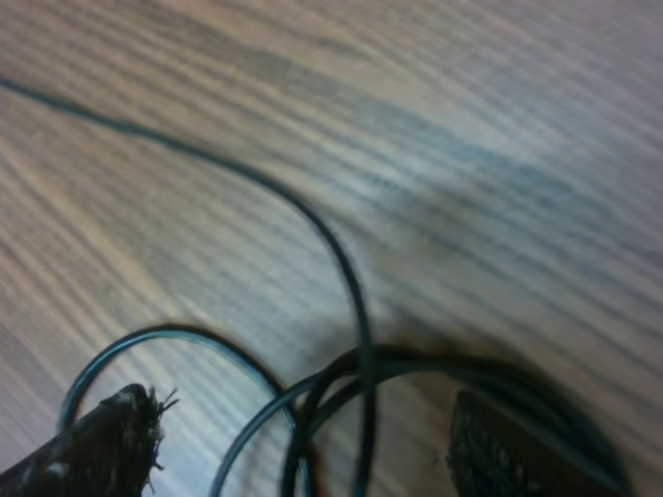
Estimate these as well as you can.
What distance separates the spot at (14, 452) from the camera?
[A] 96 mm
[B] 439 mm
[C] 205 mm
C
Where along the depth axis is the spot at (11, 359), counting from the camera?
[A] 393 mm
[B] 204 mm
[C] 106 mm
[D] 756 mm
B
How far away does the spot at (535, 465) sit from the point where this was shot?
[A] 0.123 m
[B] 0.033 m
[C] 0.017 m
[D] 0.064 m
D
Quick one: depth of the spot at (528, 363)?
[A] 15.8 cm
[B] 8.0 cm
A
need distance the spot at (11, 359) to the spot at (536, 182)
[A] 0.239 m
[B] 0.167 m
A
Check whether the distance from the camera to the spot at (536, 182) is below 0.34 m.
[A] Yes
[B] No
A
